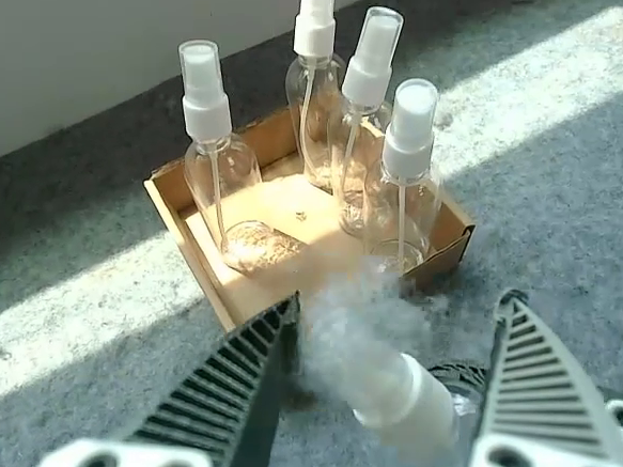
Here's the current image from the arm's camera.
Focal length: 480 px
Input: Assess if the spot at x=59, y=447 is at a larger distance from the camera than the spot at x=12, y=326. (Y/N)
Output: N
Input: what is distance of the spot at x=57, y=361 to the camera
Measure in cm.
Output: The spot at x=57, y=361 sits about 30.1 cm away.
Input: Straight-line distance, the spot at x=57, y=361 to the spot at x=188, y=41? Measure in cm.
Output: Straight line: 28.0 cm.
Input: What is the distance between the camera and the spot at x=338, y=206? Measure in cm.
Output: Depth: 34.2 cm.
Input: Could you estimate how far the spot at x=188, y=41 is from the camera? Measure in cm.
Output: That's 42.2 cm.
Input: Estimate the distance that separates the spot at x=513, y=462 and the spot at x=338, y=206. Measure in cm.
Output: Roughly 27.1 cm in a straight line.
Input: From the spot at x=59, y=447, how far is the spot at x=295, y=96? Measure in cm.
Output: ~24.7 cm
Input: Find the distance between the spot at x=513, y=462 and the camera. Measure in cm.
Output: Close to 7.7 cm.
